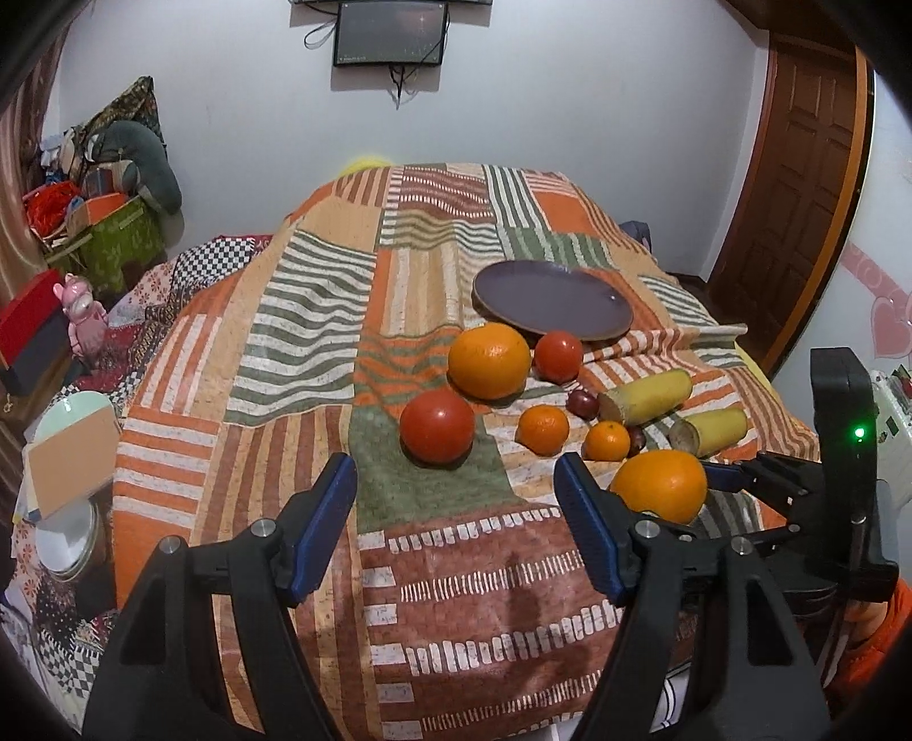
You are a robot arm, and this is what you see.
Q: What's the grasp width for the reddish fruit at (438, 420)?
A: 4.9 centimeters
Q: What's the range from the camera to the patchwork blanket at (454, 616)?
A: 14.8 centimeters
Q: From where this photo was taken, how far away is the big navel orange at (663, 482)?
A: 16.2 centimeters
